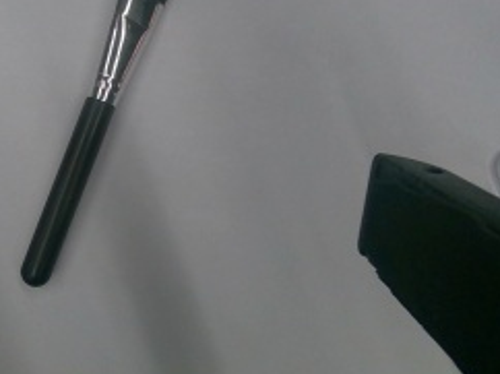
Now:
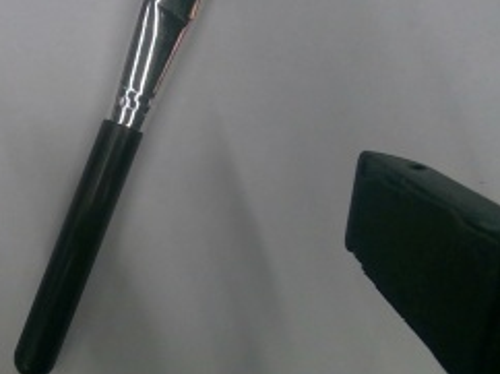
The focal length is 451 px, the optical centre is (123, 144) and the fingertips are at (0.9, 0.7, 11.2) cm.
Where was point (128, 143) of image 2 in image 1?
[103, 115]
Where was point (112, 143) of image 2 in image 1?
[91, 113]
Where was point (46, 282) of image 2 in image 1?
[46, 208]
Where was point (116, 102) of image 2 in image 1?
[95, 84]
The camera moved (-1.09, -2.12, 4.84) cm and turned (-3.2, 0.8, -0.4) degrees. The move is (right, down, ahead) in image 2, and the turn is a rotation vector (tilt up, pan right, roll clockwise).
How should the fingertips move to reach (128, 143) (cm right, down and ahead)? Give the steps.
In image 1: (103, 115)
Lens distortion: small
Corrected for the turn = (103, 115) rotated by (3.2, -0.8, 0.4) degrees = (97, 89)
Parallax in y = 89 - 143 = -54 px
Pixels from centre = 89 - 144 = -55 px
Depth = (focal length * move down - pixels from centre * move ahead) / parallax = (451 * (-2.12) - (-55) * 4.84) / (-54) = (-956.12 - (-266.2)) / (-54) = -689.92 / (-54) = 12.8 cm
Right of the camera = (x - centre x) * depth / focal length = (128 - 123) * 12.8 / 451 = 0.1 cm
Down from the camera = (y - centre y) * depth / focal length = (143 - 144) * 12.8 / 451 = 0.0 cm
From the fingertips = (right, down, depth) - fingertips = (0.1, 0.0, 12.8) - (0.9, 0.7, 11.2) = (-0.8, -0.7, 1.6) cm
Would closing now pinch that exact spot? no
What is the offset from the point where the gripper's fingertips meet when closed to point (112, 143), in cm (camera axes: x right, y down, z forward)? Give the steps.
In image 1: (91, 113)
Lens distortion: small
Corrected for the turn = (91, 113) rotated by (3.2, -0.8, 0.4) degrees = (85, 87)
Parallax in y = 87 - 143 = -56 px
Pixels from centre = 87 - 144 = -57 px
Depth = (focal length * move down - pixels from centre * move ahead) / parallax = (451 * (-2.12) - (-57) * 4.84) / (-56) = (-956.12 - (-275.88)) / (-56) = -680.24 / (-56) = 12.1 cm
Right of the camera = (x - centre x) * depth / focal length = (112 - 123) * 12.1 / 451 = -0.3 cm
Down from the camera = (y - centre y) * depth / focal length = (143 - 144) * 12.1 / 451 = 0.0 cm
From the fingertips = (right, down, depth) - fingertips = (-0.3, 0.0, 12.1) - (0.9, 0.7, 11.2) = (-1.2, -0.7, 0.9) cm
Would closing now pinch that exact spot? maybe
